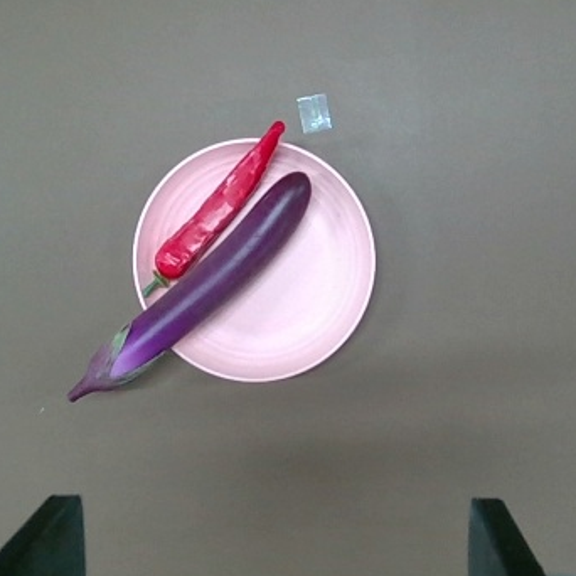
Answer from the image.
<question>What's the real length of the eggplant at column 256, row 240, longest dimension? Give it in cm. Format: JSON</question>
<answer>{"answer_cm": 24}</answer>
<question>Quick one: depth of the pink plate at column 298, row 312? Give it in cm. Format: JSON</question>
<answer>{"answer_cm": 55}</answer>
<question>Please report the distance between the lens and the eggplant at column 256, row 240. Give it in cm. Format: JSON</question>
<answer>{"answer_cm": 50}</answer>
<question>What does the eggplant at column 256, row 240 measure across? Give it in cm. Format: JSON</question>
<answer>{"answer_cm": 4}</answer>
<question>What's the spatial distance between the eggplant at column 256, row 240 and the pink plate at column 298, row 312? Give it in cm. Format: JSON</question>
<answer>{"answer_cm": 8}</answer>
